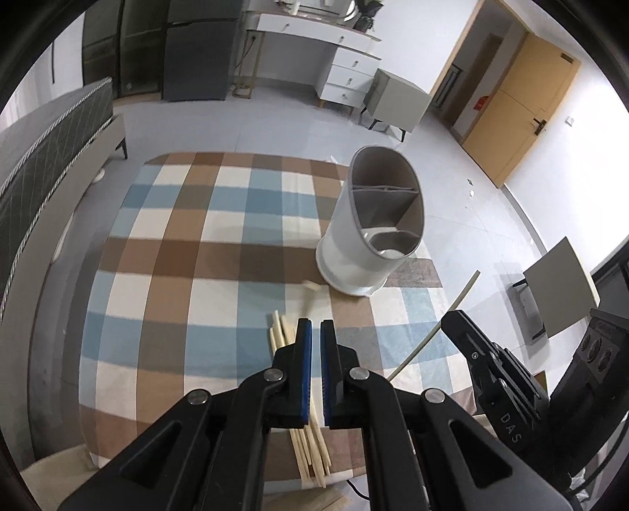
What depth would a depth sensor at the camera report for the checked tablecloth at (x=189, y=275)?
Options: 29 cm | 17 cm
29 cm
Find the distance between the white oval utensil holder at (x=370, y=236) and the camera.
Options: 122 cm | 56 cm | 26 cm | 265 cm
26 cm
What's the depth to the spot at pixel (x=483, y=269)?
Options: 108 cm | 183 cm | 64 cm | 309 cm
108 cm
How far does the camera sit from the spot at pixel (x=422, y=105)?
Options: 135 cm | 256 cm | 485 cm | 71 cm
135 cm
